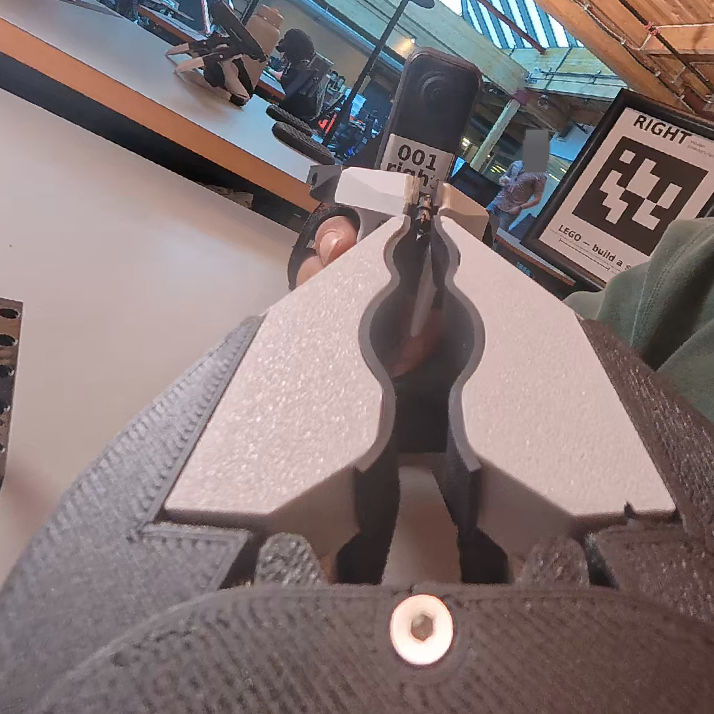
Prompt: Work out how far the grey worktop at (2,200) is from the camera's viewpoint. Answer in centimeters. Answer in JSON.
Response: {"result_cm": 38.2}

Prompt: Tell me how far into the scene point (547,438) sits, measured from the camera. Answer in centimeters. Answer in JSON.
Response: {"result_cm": 7.4}

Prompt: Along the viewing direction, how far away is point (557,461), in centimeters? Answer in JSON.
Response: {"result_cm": 7.1}

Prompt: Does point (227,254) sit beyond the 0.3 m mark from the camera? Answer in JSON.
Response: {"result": true}

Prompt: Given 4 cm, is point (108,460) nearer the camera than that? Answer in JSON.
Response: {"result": false}

